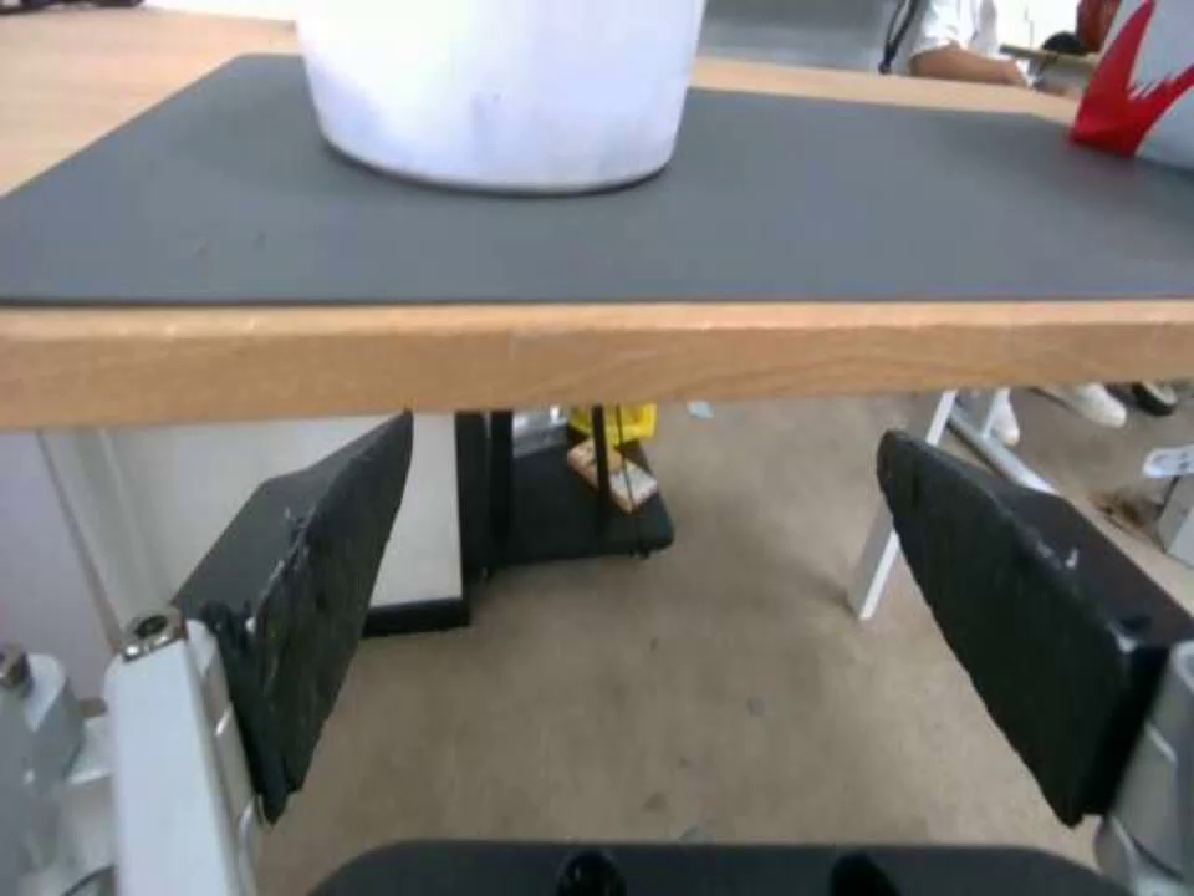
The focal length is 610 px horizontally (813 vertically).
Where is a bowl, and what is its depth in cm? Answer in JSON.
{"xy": [498, 86], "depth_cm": 26.6}
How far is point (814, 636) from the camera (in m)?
1.185
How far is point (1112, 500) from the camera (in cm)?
161.2
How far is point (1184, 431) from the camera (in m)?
1.923
